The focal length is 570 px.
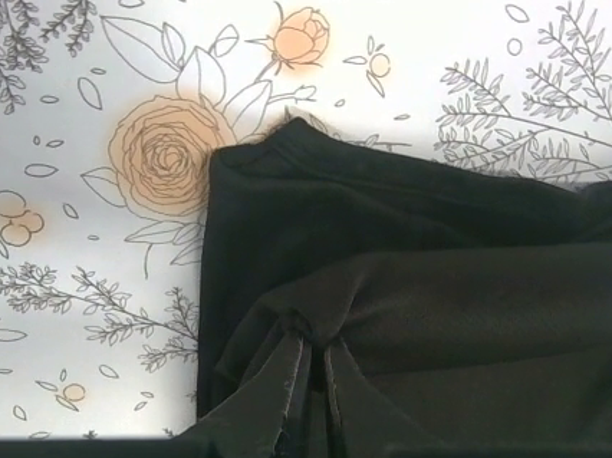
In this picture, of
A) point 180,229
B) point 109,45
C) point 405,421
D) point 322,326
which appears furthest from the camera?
point 180,229

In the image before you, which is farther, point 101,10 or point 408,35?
point 408,35

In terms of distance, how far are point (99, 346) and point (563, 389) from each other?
200 millimetres

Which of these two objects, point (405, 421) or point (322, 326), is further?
point (322, 326)

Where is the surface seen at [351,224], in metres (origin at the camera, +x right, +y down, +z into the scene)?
(0.016, -0.001, 0.203)

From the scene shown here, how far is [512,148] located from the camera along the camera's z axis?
0.227 metres

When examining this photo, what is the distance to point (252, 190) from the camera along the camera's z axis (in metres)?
0.190

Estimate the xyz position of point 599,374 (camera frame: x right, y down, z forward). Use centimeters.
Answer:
(13.6, 6.7, 25.0)

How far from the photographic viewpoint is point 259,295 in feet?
0.654

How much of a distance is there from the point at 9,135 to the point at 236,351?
0.317 ft

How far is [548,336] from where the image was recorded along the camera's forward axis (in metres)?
0.208

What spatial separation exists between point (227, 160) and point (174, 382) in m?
0.088

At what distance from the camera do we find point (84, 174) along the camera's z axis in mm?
177

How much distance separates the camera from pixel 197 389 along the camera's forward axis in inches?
8.39

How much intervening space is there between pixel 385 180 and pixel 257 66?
60 millimetres

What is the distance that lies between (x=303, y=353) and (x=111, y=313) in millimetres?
94

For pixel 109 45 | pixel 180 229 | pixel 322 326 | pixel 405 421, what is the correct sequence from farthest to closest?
pixel 180 229
pixel 109 45
pixel 322 326
pixel 405 421

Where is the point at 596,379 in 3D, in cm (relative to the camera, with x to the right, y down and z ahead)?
(13.5, 7.0, 25.1)

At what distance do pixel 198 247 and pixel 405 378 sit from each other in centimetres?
9.7

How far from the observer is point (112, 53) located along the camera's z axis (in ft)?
0.555

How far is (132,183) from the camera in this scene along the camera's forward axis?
7.21 inches

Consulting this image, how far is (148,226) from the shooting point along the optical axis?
0.189m
